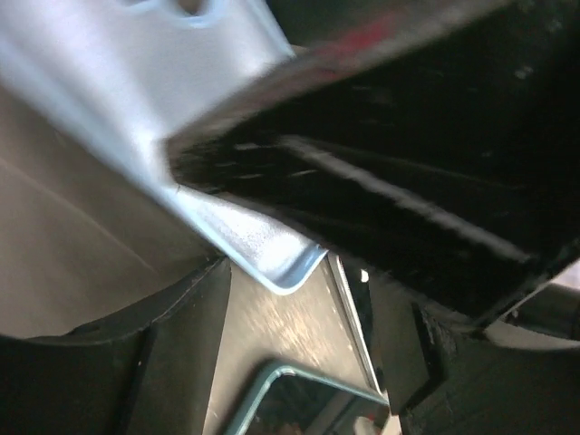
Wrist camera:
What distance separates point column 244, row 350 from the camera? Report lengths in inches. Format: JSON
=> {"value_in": 6.7}
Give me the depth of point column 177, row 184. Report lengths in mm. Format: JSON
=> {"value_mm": 82}
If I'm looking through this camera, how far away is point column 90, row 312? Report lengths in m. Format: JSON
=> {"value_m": 0.121}
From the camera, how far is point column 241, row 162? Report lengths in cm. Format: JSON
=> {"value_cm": 7.0}
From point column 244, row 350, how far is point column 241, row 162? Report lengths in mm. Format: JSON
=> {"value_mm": 125}
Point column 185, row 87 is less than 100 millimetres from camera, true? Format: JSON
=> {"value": false}
